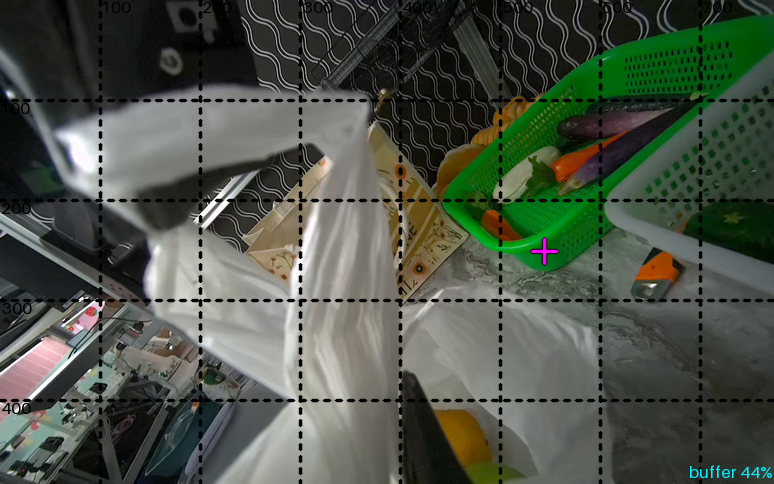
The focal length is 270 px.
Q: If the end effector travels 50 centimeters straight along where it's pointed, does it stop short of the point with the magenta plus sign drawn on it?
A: No
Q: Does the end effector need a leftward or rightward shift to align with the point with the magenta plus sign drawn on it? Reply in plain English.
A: Easy: right.
